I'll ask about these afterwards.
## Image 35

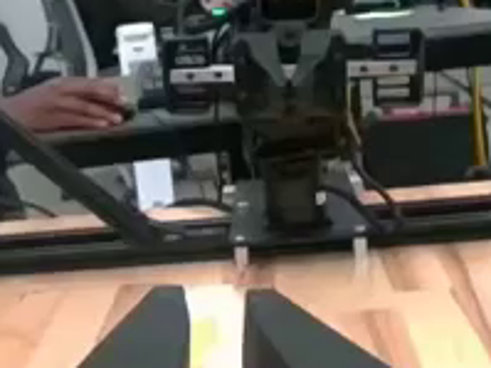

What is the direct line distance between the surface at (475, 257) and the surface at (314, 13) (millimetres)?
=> 266 mm
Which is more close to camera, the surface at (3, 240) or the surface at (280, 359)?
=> The surface at (280, 359)
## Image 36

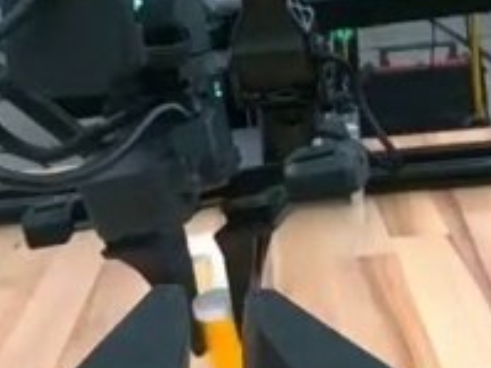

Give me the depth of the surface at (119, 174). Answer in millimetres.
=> 348 mm
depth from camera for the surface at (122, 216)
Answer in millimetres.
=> 362 mm
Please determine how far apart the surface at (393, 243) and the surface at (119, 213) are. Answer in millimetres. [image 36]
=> 324 mm
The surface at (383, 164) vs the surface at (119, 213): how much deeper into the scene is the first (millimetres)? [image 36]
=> 399 mm
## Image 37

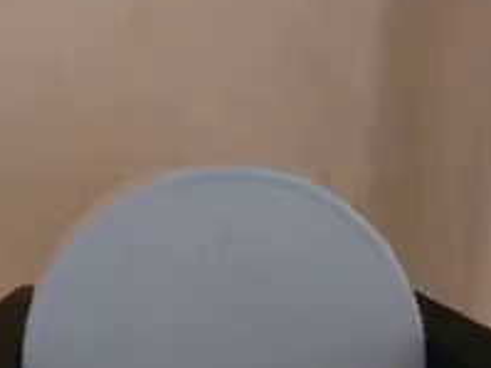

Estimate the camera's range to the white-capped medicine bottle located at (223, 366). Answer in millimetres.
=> 89 mm
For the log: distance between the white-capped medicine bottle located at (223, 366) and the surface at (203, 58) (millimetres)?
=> 93 mm
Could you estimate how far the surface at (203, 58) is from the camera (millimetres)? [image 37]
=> 169 mm
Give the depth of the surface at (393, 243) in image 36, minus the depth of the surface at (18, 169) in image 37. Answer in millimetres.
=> 475 mm
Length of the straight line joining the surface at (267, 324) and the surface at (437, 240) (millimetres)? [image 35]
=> 676 mm
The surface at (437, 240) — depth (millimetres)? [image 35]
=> 748 mm
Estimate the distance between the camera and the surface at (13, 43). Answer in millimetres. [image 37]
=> 159 mm
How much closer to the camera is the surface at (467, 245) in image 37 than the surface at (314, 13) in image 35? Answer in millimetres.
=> 386 mm
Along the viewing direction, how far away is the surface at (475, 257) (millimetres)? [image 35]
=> 702 mm
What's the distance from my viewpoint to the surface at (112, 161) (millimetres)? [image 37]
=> 165 mm
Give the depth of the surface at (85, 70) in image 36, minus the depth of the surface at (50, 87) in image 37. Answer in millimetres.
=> 166 mm
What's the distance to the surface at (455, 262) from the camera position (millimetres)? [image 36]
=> 593 mm
